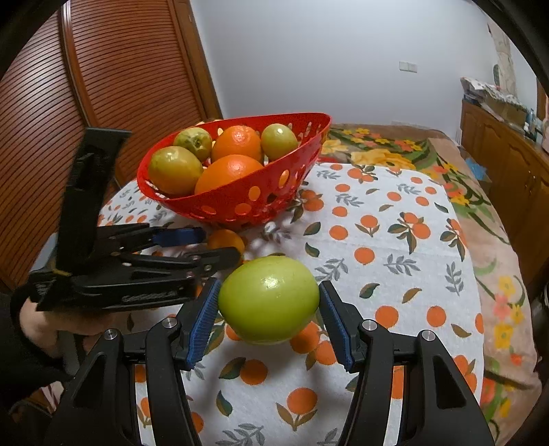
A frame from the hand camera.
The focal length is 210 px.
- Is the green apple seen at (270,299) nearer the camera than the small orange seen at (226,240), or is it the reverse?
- The green apple
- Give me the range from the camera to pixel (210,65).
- 173.6 centimeters
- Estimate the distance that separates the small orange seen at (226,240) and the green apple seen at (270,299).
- 11.5 centimeters
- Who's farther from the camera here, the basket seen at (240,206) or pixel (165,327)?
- The basket seen at (240,206)
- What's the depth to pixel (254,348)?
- 14.9 centimeters
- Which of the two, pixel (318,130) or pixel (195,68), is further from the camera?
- Pixel (195,68)
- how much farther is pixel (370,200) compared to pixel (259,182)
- 9.2 centimeters
